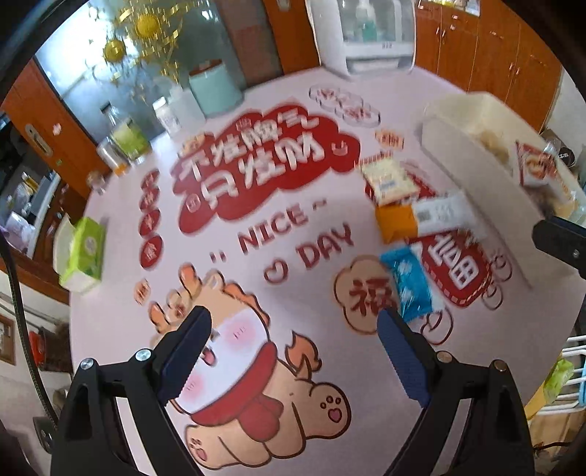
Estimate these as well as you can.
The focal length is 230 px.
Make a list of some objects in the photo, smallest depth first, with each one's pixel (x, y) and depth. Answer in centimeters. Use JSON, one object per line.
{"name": "blue snack packet", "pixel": [416, 296], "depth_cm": 18.8}
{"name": "beige snack packet", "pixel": [389, 183], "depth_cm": 25.6}
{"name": "glass bottle", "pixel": [125, 133], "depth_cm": 37.0}
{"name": "light blue canister", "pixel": [215, 93], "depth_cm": 39.8}

